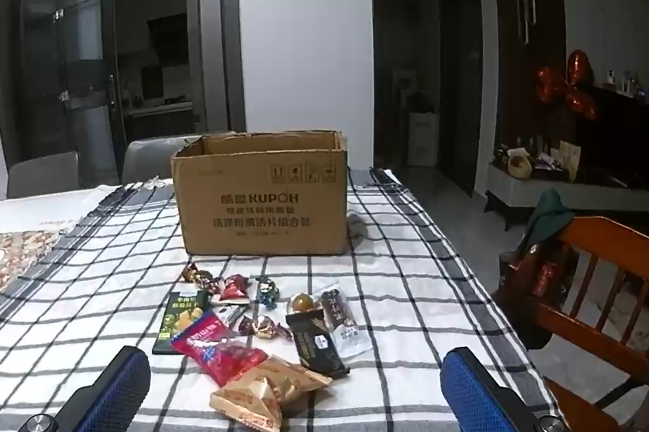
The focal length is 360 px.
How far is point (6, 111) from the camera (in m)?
1.518
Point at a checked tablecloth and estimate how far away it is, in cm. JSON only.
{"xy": [406, 283], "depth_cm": 42.4}
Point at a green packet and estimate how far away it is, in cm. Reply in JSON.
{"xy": [180, 319], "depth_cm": 35.4}
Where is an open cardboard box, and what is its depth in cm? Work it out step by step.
Pixel: (261, 202)
Opposite edges: (175, 196), (347, 192)
Apparent size = sqrt((347 - 175)^2 + (196 - 192)^2) = 172 px
Real size: about 23.1 cm
Distance from the camera = focal length * real size / apparent size = 360 * 23.1 / 172 = 48.3 cm
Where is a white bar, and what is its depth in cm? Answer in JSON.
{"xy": [342, 319], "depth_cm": 34.8}
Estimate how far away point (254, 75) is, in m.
1.469
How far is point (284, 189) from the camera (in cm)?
45.2
